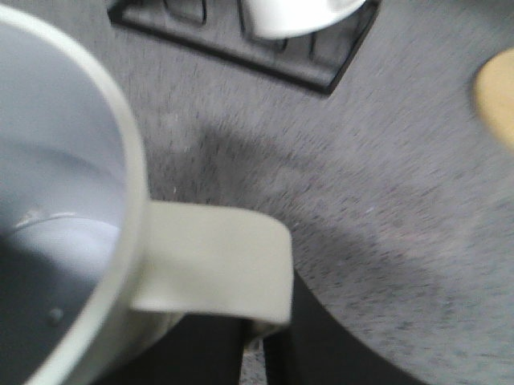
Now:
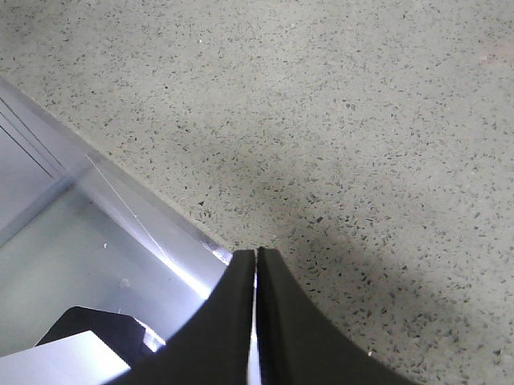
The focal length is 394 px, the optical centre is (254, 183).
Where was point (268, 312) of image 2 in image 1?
on the gripper
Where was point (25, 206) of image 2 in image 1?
out of view
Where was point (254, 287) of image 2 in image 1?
on the gripper
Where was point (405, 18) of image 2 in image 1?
out of view
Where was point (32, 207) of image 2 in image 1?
out of view
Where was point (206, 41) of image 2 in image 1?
out of view
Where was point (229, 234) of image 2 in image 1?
out of view
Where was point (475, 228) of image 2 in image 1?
out of view
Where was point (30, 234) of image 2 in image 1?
out of view
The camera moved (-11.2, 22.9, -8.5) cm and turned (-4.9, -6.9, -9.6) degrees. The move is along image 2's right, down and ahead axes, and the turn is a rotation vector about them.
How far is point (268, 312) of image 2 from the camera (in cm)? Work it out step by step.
In image 1: it moves with the camera, so can't triangulate
Depth by eye: about 8.3 cm
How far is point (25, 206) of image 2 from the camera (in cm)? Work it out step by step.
In image 1: out of view, so can't triangulate
Depth by eye: about 107.6 cm
